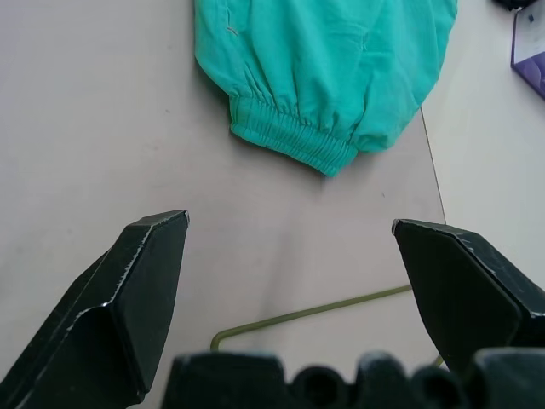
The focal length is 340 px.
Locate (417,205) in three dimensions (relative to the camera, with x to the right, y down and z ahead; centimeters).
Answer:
(12.6, 0.4, 28.9)

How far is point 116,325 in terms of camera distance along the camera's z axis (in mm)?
58

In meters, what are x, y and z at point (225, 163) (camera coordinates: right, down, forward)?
(-0.027, -0.023, 0.202)

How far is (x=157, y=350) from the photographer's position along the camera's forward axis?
2.89 inches

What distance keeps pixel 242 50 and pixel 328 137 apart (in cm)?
7.2

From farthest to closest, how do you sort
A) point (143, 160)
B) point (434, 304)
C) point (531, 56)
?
point (531, 56) → point (143, 160) → point (434, 304)

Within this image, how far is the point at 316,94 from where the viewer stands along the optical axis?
0.199 m

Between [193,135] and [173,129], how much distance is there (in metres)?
0.012

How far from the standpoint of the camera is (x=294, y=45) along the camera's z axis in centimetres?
19.9

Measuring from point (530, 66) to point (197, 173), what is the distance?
0.448 meters

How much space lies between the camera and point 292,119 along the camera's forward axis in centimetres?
20.1

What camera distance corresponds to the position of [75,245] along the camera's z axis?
0.524 ft

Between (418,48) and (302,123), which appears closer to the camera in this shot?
(302,123)

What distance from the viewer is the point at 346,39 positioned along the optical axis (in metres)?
0.207

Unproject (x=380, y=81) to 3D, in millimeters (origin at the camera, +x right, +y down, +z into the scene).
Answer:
(70, -77, 215)

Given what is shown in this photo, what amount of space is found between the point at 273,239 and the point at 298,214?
0.085ft

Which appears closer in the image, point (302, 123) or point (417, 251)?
point (417, 251)

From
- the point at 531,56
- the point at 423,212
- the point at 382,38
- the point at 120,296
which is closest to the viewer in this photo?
the point at 120,296

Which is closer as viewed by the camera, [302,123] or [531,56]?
[302,123]

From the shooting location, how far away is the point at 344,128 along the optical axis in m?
0.204

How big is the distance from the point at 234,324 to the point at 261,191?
0.080 metres

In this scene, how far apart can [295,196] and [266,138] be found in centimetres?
4.6

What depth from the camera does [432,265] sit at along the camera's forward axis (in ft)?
0.268
